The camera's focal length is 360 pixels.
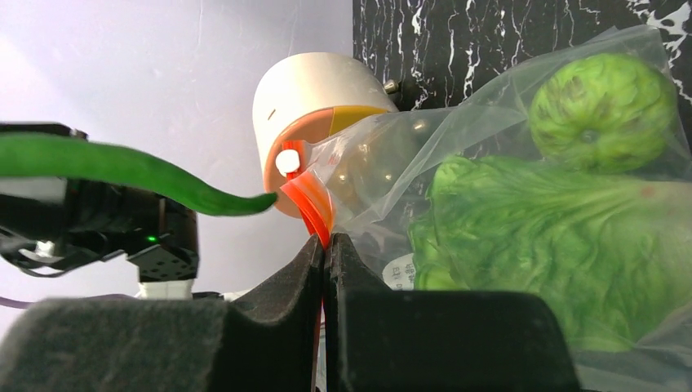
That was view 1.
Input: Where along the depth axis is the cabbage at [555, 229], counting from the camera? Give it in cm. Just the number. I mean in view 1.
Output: 22.5
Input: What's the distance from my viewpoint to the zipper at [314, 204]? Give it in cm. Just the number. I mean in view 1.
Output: 16.3
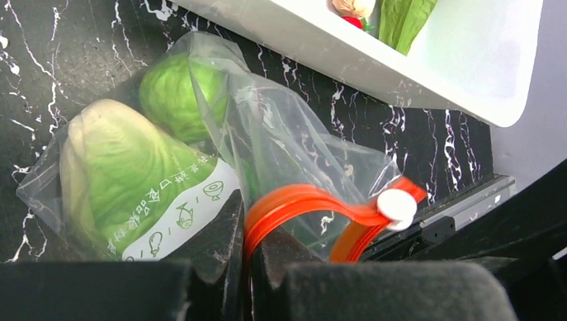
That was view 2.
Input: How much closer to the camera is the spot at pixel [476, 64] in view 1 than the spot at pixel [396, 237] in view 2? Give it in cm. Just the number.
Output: 7.8
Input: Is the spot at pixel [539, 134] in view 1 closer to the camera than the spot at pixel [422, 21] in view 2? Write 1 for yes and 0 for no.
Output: 1
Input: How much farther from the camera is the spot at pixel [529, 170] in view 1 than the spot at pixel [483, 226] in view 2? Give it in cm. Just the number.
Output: 8.8
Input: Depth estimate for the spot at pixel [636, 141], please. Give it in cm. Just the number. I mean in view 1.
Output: 24.2
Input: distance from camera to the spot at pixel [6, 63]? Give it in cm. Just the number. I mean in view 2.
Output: 25.8
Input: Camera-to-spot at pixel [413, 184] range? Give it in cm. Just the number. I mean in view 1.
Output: 22.5
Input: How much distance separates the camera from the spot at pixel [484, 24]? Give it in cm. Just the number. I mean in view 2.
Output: 44.0
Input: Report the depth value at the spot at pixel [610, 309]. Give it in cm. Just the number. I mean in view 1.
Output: 20.9
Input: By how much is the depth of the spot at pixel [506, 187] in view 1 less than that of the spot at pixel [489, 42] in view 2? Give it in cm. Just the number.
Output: 19.5
